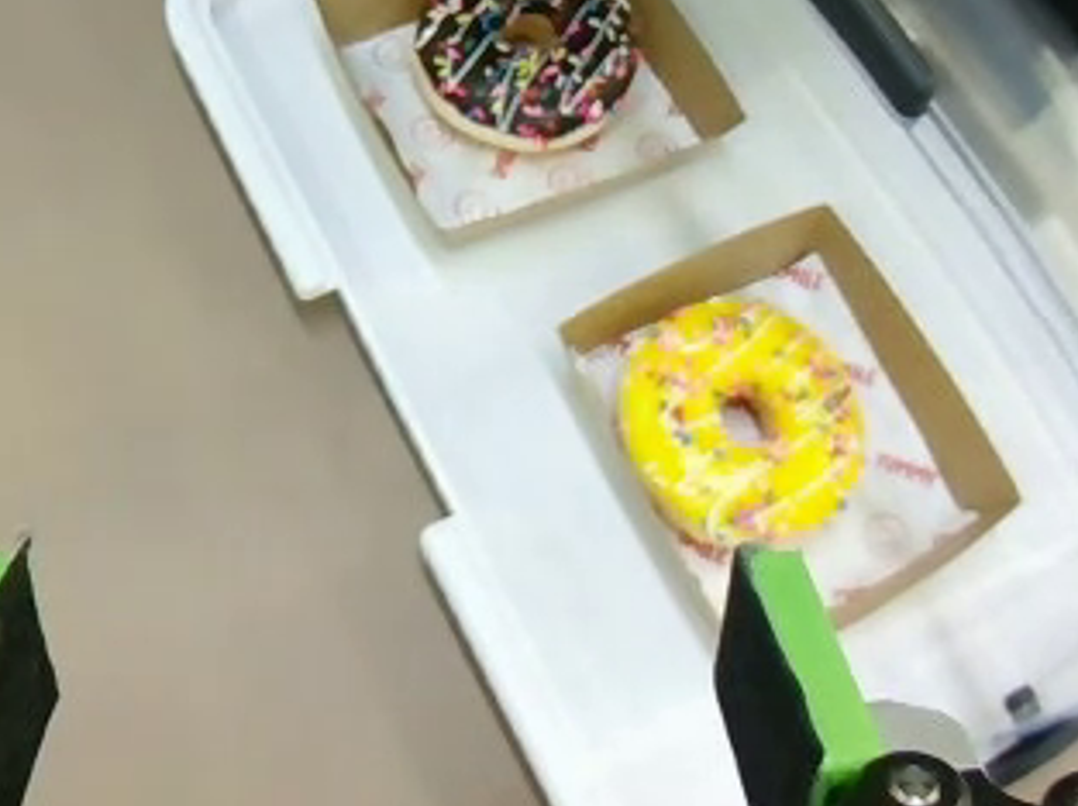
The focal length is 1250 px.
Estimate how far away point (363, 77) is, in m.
0.525
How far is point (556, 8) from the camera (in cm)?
51.0
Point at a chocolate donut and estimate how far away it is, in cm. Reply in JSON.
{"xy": [528, 53], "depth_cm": 50.5}
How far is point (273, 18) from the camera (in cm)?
54.0
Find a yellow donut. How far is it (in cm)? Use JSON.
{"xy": [724, 353], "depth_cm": 43.5}
